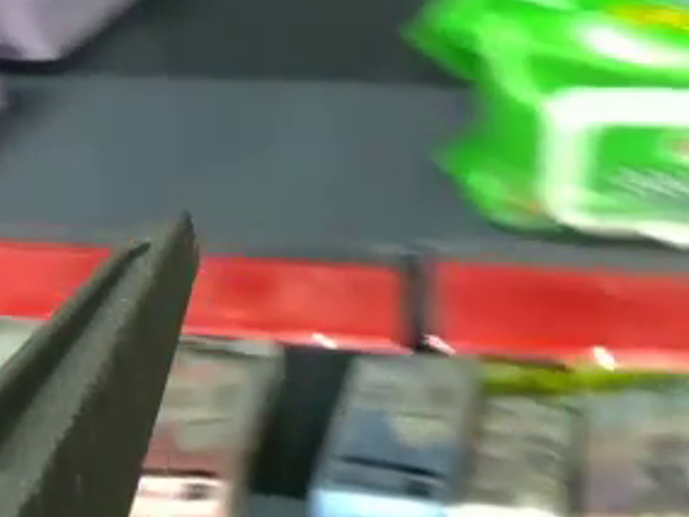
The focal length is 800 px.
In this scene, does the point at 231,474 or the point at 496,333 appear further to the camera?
the point at 231,474

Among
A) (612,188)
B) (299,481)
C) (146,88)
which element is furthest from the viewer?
(299,481)

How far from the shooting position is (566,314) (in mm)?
329

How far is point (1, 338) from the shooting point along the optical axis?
78.4 centimetres

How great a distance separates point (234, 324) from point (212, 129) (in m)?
0.12

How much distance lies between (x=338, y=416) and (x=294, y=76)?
395 millimetres

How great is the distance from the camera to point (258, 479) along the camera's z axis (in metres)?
0.75

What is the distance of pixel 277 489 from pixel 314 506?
2.32 inches

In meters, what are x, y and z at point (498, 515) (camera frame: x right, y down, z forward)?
(0.129, 0.213, 0.655)

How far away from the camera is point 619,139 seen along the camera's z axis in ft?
0.92

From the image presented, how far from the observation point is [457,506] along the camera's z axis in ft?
2.18

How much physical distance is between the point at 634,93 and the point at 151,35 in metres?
0.36

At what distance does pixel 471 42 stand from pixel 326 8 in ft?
0.85

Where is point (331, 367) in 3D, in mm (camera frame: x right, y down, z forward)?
(-10, 110, 813)

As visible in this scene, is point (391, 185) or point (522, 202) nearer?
point (522, 202)

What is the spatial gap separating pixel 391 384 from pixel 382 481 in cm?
9.6

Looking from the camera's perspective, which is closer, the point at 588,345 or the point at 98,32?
the point at 588,345

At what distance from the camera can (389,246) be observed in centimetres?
35.3

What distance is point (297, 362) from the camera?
2.698ft

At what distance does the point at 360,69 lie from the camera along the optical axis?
1.577 ft

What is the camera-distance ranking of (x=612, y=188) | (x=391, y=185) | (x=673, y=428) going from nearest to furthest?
1. (x=612, y=188)
2. (x=391, y=185)
3. (x=673, y=428)

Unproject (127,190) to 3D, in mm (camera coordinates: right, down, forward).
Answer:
(-105, -33, 412)

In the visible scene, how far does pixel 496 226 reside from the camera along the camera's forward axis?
0.35 metres
